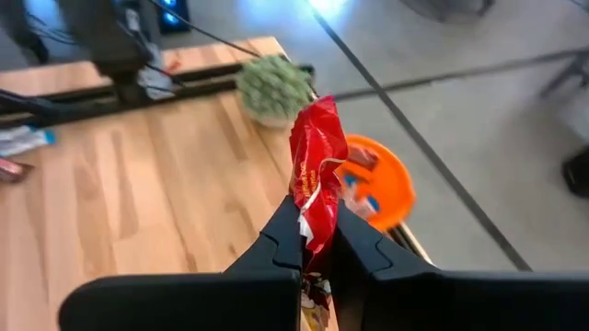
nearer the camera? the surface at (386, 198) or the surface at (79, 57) The surface at (386, 198).
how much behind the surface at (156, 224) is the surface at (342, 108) 1.50 metres.
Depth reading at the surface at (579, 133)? 2.21 metres.
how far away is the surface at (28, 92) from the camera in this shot 0.62 metres.
